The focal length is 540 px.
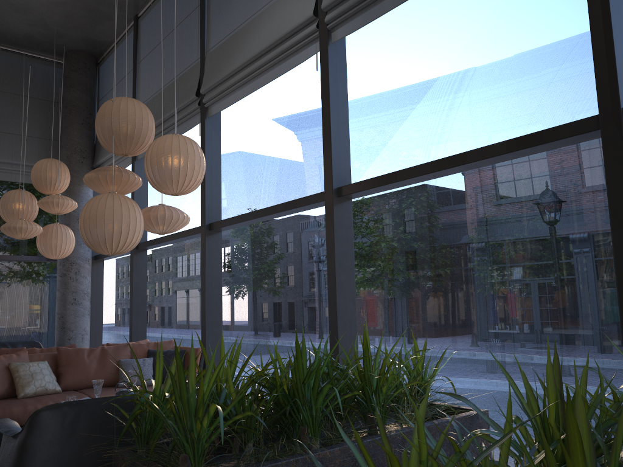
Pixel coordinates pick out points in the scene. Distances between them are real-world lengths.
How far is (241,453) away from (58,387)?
10.2 feet

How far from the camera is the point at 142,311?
729 centimetres

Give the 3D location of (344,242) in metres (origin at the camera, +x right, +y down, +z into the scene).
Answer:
(0.25, 0.07, 4.14)

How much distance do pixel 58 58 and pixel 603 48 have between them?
28.8ft

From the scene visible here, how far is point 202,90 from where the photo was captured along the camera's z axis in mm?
5834

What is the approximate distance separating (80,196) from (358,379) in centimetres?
703

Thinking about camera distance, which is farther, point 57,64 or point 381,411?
point 57,64

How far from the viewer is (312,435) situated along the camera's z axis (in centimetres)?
234

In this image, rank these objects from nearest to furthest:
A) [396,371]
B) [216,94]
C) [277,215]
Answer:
[396,371]
[277,215]
[216,94]

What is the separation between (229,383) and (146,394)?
0.35m

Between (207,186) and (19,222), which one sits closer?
(207,186)

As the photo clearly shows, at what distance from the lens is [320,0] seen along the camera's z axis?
4.38 metres

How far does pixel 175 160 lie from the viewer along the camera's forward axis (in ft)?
13.1

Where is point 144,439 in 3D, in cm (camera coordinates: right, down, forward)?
(-71, 88, 230)

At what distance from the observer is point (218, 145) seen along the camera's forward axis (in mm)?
5948

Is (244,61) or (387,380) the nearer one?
(387,380)

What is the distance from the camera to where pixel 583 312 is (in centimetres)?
281

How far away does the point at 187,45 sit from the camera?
6.38m

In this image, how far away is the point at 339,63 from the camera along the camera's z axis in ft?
14.2

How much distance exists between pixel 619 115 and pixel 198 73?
4.63 metres

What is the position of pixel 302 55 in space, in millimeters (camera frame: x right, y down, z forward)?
(-75, -1515, 4592)

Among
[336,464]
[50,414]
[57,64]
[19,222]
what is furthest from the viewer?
[57,64]

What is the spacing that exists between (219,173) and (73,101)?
13.7 feet
